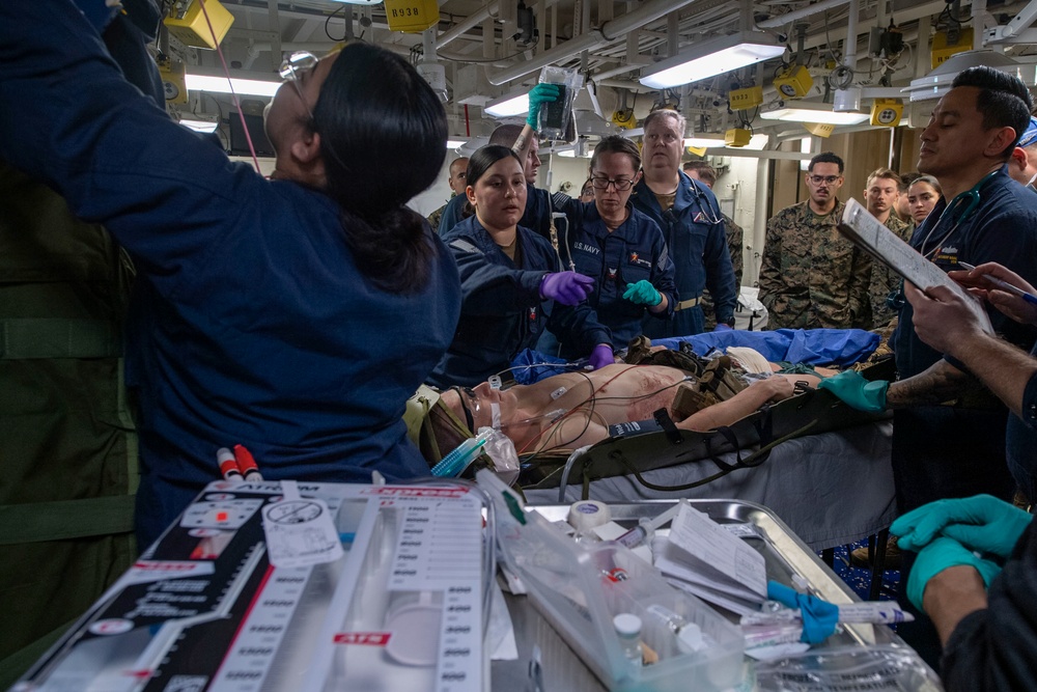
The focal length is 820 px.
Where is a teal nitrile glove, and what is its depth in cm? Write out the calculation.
Position in the image: (941, 562)
Edge pixels: (907, 577), (989, 560)
Size in the image = sqrt((989 - 907)^2 + (577 - 560)^2) = 84 px
Real size: about 10.7 cm
Depth = focal length * real size / size in the image = 820 * 10.7 / 84 = 104.5 cm
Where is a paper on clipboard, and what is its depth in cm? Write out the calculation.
Position in the image: (900, 255)
Edge pixels: (844, 214), (991, 328)
Size in the image = sqrt((991 - 844)^2 + (328 - 214)^2) = 186 px
Real size: about 28.2 cm
Depth = focal length * real size / size in the image = 820 * 28.2 / 186 = 124.3 cm
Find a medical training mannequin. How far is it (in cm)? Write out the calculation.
Position in the image: (606, 404)
Edge pixels: (453, 413), (833, 372)
Size in the image = sqrt((833 - 453)^2 + (413 - 372)^2) = 382 px
Real size: about 88.6 cm
Depth = focal length * real size / size in the image = 820 * 88.6 / 382 = 190.2 cm
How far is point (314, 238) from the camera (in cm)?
101.0
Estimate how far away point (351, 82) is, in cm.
101.2
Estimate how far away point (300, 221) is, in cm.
99.9
